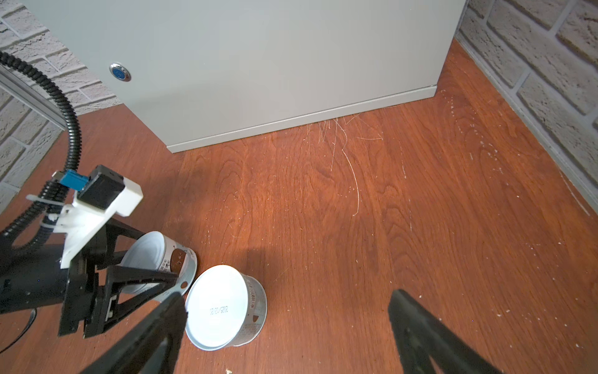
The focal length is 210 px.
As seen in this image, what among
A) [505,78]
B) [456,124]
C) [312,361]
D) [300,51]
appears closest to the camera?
[312,361]

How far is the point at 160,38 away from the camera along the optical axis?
11.34 inches

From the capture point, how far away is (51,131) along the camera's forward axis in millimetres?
719

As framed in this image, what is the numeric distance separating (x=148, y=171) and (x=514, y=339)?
60.7 cm

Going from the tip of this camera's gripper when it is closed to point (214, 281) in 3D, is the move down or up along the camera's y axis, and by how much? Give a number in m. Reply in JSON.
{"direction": "down", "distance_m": 0.055}

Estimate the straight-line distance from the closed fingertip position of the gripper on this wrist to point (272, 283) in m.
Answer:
0.203

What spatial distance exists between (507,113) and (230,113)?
444mm

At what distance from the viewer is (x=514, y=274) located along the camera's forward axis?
22.2 cm

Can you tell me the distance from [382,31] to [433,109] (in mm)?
155

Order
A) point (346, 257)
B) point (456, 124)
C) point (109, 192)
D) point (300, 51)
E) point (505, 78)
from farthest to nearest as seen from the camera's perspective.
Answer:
point (505, 78), point (456, 124), point (300, 51), point (346, 257), point (109, 192)

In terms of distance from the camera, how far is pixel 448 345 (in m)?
0.062

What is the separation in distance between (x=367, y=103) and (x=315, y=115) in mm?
93

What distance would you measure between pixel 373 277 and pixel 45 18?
1.686 feet

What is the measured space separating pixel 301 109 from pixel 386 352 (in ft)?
1.134

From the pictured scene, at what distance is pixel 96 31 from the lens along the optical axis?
281 millimetres

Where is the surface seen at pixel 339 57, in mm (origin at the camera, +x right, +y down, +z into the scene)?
(79, -174, 312)

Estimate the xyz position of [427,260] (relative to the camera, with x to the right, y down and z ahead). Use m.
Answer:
(0.167, 0.087, 0.248)

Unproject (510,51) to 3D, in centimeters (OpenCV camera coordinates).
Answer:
(39.3, -21.3, 36.7)

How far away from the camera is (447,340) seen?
63mm

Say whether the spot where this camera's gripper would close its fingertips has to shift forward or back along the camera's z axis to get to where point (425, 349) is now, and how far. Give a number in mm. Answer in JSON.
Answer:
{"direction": "back", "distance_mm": 22}

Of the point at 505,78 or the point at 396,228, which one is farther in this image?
the point at 505,78

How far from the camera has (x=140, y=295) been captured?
0.246 m

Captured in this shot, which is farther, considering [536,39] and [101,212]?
[536,39]

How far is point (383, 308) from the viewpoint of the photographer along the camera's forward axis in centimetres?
23.6

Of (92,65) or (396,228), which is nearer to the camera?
(396,228)

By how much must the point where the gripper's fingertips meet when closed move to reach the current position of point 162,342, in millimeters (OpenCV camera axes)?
(-45, 5, -17)

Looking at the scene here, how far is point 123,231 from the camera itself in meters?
0.281
